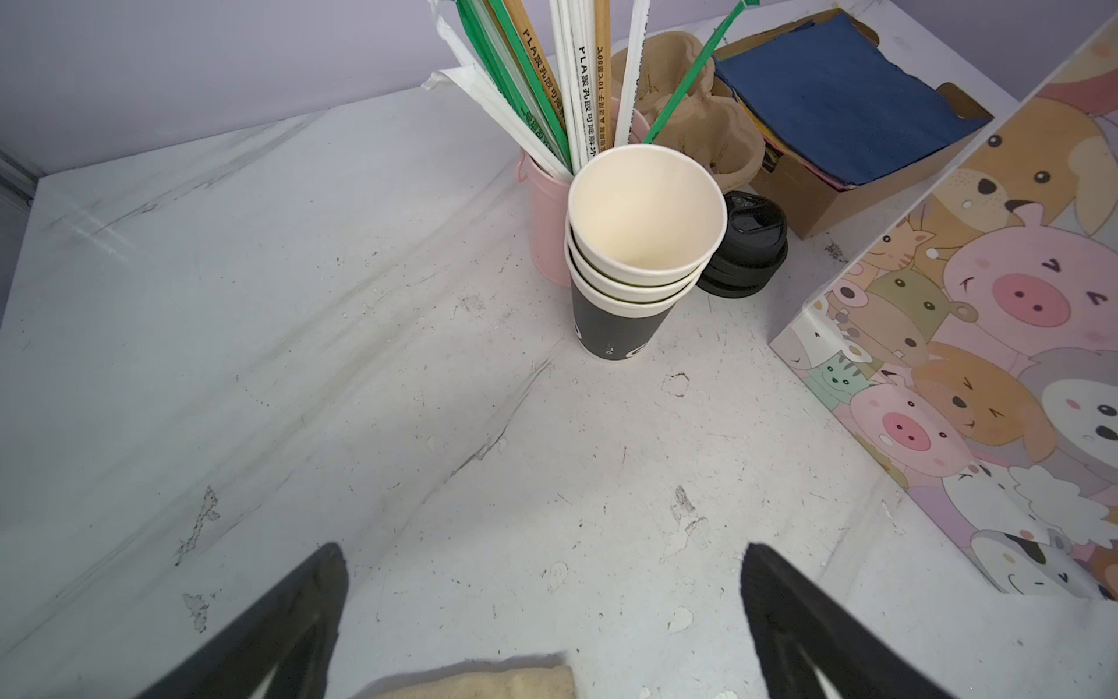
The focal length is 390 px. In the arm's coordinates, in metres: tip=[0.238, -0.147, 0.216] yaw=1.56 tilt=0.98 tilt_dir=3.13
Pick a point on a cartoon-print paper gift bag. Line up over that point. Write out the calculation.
Cartoon-print paper gift bag: at (952, 348)
Going straight down, the gripper lands at: (550, 574)
Error right in the image ≈ 0.221 m
Error up in the image ≈ 0.099 m
Image right, in the arm's axes = (cos(yaw), sin(yaw)) = (cos(1.56), sin(1.56)) = (0.011, 1.000)
Image up, in the arm's axes = (-sin(yaw), cos(yaw)) = (-1.000, 0.011)
Move = error right × image right + error up × image up = 0.221 × (0.011, 1.000) + 0.099 × (-1.000, 0.011) = (-0.097, 0.222) m
Goal = tip + move = (0.238, -0.147) + (-0.097, 0.222) = (0.141, 0.075) m
Distance to move = √((-0.097)² + 0.222²) = 0.242 m
Lined up before moving (within 0.02 m)? 0.242 ≥ 0.02, so no
